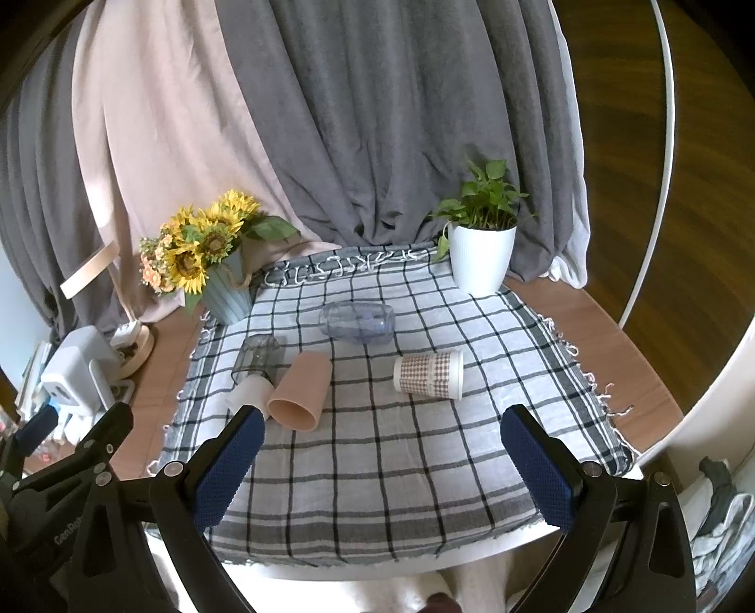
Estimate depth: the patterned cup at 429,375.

37.1 centimetres

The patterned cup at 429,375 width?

6.0 centimetres

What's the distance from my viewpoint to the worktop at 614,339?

44.0 centimetres

